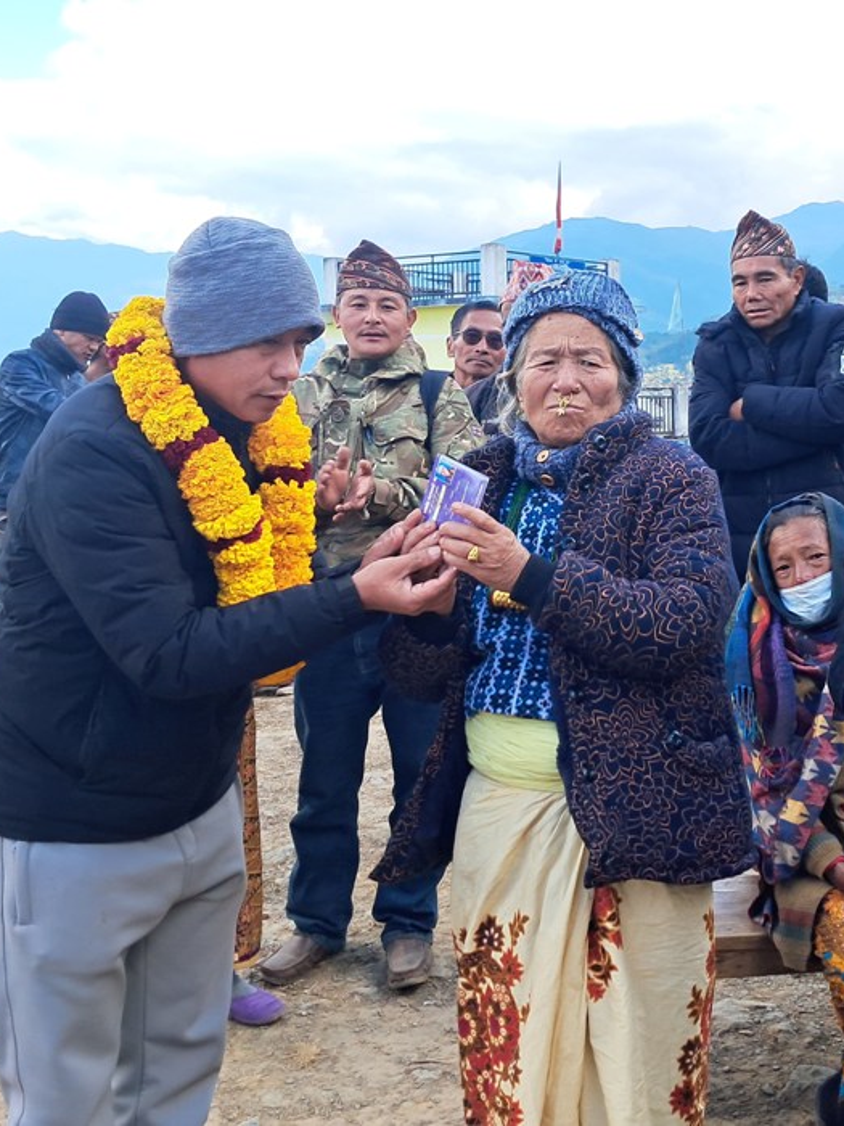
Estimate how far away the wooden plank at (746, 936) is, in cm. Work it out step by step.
Edges: (753, 872), (753, 977)
True size ≈ 29.2 cm
Size in the image = 977 − 872 = 105 px
Focal length ≈ 1260 px
Depth = focal length × true size ÷ size in the image = 1260 × 29.2 ÷ 105 = 350.4 cm
